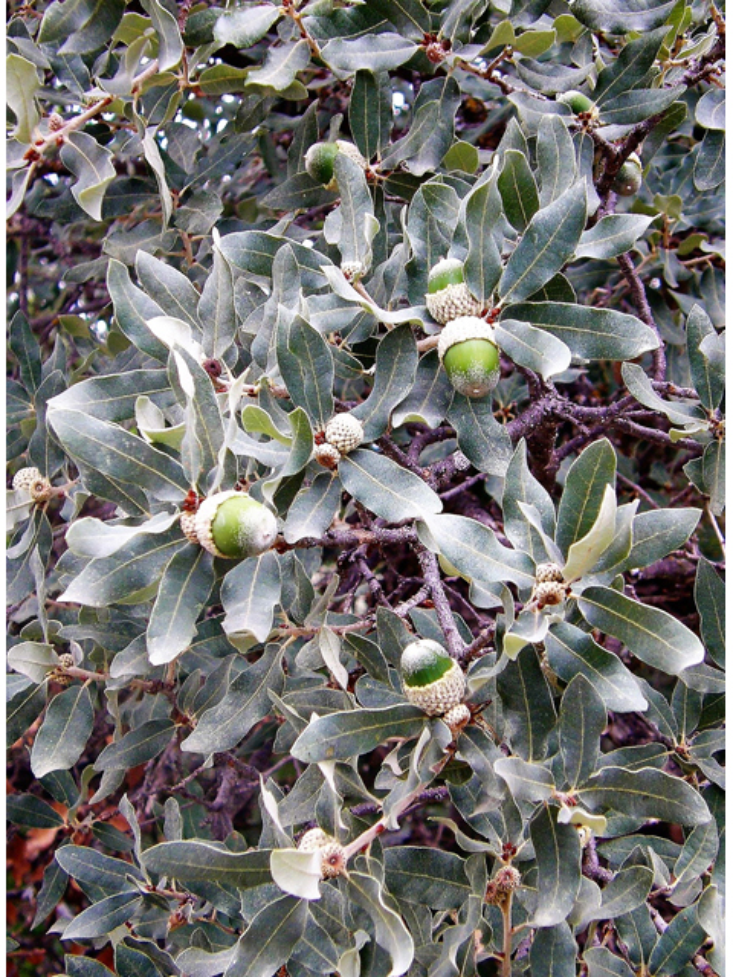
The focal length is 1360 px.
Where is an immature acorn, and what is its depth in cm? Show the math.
Position in the image: (234, 525)
Edge pixels: (196, 518), (277, 533)
Size in pixels = sqrt((277 - 196)**2 + (533 - 518)**2) = 82 px
Actual size ~ 1.7 cm
Distance = focal length * actual size / size in pixels = 1360 * 1.7 / 82 = 28.2 cm
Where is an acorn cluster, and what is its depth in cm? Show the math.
Position in the image: (461, 332)
Edge pixels: (440, 261), (481, 396)
Size in pixels = sqrt((481 - 440)**2 + (396 - 261)**2) = 141 px
Actual size ~ 3.2 cm
Distance = focal length * actual size / size in pixels = 1360 * 3.2 / 141 = 30.9 cm
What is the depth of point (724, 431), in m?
0.35
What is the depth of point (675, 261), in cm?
46.4
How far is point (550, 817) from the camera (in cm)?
29.3
